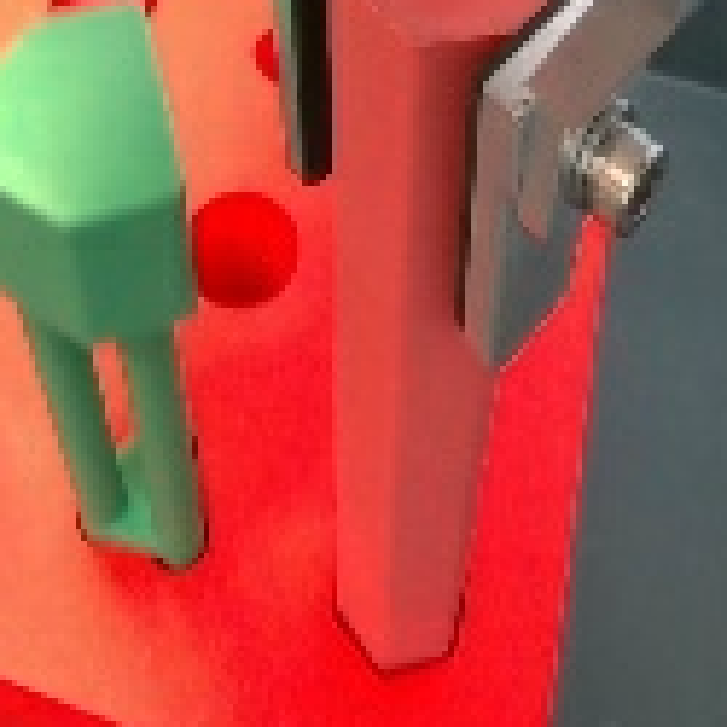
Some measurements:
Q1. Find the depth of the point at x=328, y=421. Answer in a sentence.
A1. In this image, the depth of the point at x=328, y=421 is roughly 9.8in.

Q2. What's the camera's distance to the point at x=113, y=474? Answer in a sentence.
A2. Along the camera's viewing axis, the point at x=113, y=474 is 8.5in out.

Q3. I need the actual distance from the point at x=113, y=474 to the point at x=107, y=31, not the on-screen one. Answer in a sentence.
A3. The real-world distance between the point at x=113, y=474 and the point at x=107, y=31 is approximately 3.3in.

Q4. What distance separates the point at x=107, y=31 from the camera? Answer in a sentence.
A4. The estimated depth of the point at x=107, y=31 from the camera is 6.4in.

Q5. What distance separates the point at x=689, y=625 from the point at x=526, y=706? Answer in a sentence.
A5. The estimated distance from the point at x=526, y=706 to the point at x=689, y=625 is 3.6in.

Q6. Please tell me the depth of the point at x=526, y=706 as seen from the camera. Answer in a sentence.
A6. The depth of the point at x=526, y=706 is 8.5in.

